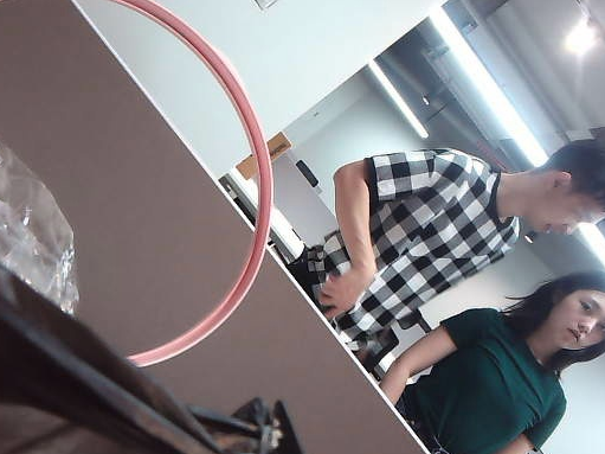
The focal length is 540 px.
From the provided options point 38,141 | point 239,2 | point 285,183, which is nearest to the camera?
point 38,141

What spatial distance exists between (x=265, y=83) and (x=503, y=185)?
108.6cm

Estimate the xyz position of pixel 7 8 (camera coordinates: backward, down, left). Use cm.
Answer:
(-58.9, -23.9, 32.3)

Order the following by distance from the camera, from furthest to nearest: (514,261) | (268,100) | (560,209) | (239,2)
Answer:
(514,261)
(268,100)
(239,2)
(560,209)

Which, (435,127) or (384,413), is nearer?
(384,413)

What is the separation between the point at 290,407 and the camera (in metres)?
0.649

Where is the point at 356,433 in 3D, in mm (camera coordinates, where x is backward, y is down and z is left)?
(-653, 245, -65)

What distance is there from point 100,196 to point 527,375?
127.6 cm

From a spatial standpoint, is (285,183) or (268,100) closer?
(268,100)

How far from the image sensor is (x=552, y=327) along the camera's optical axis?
149.4 cm

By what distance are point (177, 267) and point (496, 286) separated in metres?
5.062

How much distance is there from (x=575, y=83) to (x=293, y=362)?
348.7 cm

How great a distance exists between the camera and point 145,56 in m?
1.840

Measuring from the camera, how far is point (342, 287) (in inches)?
49.20

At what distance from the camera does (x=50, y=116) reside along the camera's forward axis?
23.82 inches

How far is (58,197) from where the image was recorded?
2.031 feet

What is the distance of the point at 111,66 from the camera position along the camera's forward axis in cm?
59.5

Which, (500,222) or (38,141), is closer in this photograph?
(38,141)

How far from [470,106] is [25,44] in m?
5.086

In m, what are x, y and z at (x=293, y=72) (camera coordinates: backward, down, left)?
(-2.118, -0.612, 0.038)

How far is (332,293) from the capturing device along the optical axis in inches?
49.29

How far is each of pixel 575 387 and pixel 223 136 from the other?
4.089 meters

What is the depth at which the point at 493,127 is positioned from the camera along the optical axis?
5.033m
